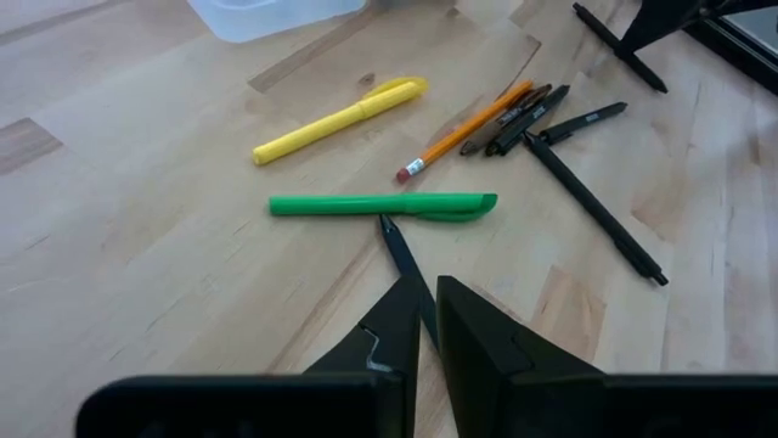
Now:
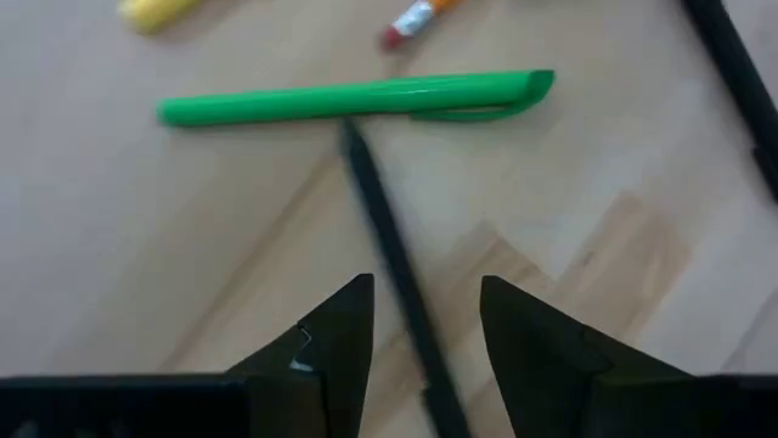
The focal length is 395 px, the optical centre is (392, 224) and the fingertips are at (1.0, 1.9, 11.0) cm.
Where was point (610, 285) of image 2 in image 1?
[564, 325]
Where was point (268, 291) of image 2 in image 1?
[333, 324]
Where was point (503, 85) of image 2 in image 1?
[470, 199]
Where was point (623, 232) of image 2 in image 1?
[560, 291]
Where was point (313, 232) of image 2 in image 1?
[363, 285]
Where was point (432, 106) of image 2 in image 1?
[430, 210]
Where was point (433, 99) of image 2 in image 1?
[431, 205]
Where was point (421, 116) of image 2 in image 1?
[424, 216]
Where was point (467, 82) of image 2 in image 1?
[450, 195]
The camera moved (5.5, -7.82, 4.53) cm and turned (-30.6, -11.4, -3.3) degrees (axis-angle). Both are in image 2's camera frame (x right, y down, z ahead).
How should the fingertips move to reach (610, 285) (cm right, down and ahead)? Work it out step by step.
Match in image 1: (564, 325)
Lens distortion: small
Without the rotation = (564, 325) rotated by (30.6, 11.4, 3.3) degrees = (669, 121)
Shift in y = 121 - 285 = -164 px
Pixels from centre = 121 - 224 = -103 px
Depth = (focal length * move down - pixels from centre * move ahead) / shift = (395 * (-7.82) - (-103) * 4.53) / (-164) = (-3088.9 - (-466.59)) / (-164) = -2622.31 / (-164) = 16.0 cm
Right of the camera = (x - centre x) * depth / focal length = (610 - 392) * 16.0 / 395 = 8.8 cm
Down from the camera = (y - centre y) * depth / focal length = (285 - 224) * 16.0 / 395 = 2.5 cm
From the fingertips = (right, down, depth) - fingertips = (8.8, 2.5, 16.0) - (1.0, 1.9, 11.0) = (7.8, 0.6, 5.0) cm
Between the fingers? no
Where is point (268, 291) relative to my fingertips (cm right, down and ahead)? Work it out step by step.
Match in image 1: (333, 324)
Lens distortion: small
Without the rotation = (333, 324) rotated by (30.6, 11.4, 3.3) degrees = (414, 106)
Shift in y = 106 - 291 = -185 px
Pixels from centre = 106 - 224 = -118 px
Depth = (focal length * move down - pixels from centre * move ahead) / shift = (395 * (-7.82) - (-118) * 4.53) / (-185) = (-3088.9 - (-534.54)) / (-185) = -2554.36 / (-185) = 13.8 cm
Right of the camera = (x - centre x) * depth / focal length = (268 - 392) * 13.8 / 395 = -4.3 cm
Down from the camera = (y - centre y) * depth / focal length = (291 - 224) * 13.8 / 395 = 2.3 cm
From the fingertips = (right, down, depth) - fingertips = (-4.3, 2.3, 13.8) - (1.0, 1.9, 11.0) = (-5.3, 0.4, 2.8) cm
Between the fingers? no
